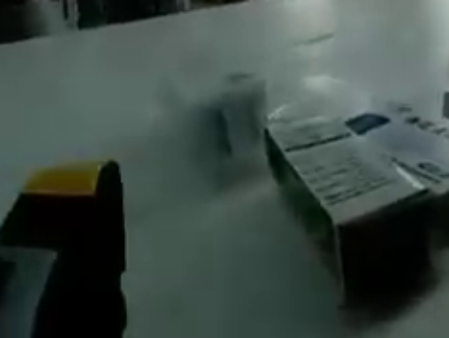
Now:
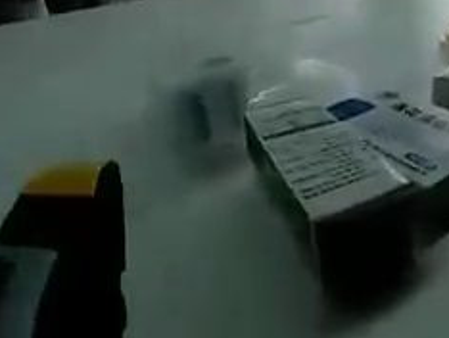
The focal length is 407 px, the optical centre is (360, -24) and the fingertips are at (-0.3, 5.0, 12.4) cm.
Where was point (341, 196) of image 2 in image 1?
[362, 201]
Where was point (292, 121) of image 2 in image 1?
[313, 135]
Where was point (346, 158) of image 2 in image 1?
[365, 167]
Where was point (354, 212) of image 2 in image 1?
[375, 215]
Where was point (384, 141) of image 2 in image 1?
[399, 152]
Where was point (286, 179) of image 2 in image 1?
[310, 188]
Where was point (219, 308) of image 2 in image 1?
[244, 311]
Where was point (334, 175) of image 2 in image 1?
[355, 183]
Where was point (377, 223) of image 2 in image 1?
[396, 225]
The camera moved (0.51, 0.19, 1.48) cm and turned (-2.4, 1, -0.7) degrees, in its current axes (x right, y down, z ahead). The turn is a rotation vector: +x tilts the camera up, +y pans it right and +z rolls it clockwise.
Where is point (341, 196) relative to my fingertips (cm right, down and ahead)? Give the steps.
In image 1: (362, 201)
Lens distortion: too large to triangulate
Depth ≈ 16.1 cm
Right of the camera ≈ -0.8 cm
Down from the camera ≈ 9.7 cm
Offset = (right, down, depth) − fingertips = (-0.8, 9.7, 16.1) − (-0.3, 5.0, 12.4) = (-0.5, 4.7, 3.7) cm
If I closed now, would that point be between the fingertips? no
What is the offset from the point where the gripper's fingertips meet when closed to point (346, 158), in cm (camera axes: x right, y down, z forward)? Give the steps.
In image 1: (365, 167)
Lens distortion: too large to triangulate
Depth ≈ 19.3 cm
Right of the camera ≈ -0.7 cm
Down from the camera ≈ 9.3 cm
Offset = (right, down, depth) − fingertips = (-0.7, 9.3, 19.3) − (-0.3, 5.0, 12.4) = (-0.4, 4.3, 6.9) cm
If I closed now, would that point be between the fingertips? no
